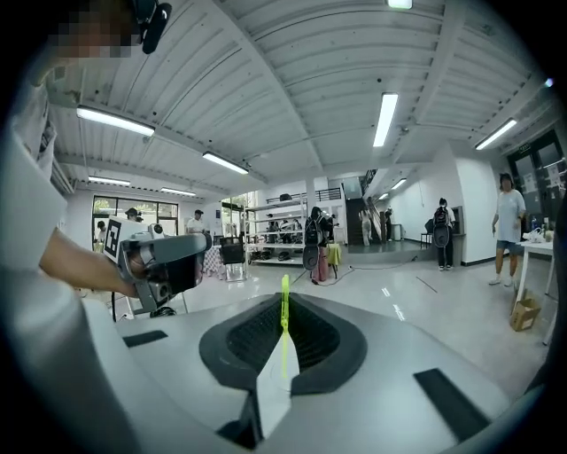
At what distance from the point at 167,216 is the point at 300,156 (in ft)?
18.95

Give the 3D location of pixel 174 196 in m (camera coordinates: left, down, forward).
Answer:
(4.703, -1.333, 4.695)

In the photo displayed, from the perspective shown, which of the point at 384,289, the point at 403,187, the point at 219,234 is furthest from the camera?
the point at 219,234

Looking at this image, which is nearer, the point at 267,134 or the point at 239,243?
the point at 267,134

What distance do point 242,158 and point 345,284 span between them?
370.5 cm

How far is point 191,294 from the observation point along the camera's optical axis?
7.014ft

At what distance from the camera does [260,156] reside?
3.03m

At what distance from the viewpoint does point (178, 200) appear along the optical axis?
190.49 inches

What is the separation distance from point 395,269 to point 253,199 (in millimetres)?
6146

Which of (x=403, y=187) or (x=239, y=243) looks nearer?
(x=239, y=243)

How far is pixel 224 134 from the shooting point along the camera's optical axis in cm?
213.5

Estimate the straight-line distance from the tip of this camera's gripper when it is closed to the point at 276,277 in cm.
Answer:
321.6

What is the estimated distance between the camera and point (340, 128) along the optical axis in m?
2.14

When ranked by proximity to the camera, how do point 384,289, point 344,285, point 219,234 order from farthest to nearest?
1. point 219,234
2. point 344,285
3. point 384,289

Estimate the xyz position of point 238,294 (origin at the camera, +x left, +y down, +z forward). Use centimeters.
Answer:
(86.1, 124.5, 225.9)

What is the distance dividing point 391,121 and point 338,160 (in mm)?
2183

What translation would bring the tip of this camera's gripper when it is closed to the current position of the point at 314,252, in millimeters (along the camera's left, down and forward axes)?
(-553, 400, 2300)

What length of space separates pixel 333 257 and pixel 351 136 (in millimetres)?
2598

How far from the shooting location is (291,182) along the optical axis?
13.862 feet

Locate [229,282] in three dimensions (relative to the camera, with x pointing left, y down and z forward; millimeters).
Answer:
(1282, 1270, 2851)

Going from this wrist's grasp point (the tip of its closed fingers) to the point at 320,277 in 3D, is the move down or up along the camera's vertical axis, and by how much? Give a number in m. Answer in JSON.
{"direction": "down", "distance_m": 0.977}

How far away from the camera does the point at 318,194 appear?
8.24 meters

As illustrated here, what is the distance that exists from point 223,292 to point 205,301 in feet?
1.43

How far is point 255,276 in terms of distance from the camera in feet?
10.60

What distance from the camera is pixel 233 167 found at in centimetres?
271.0

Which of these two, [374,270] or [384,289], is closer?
[384,289]

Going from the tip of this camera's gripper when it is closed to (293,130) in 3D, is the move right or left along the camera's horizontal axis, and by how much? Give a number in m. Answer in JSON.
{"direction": "right", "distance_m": 0.168}
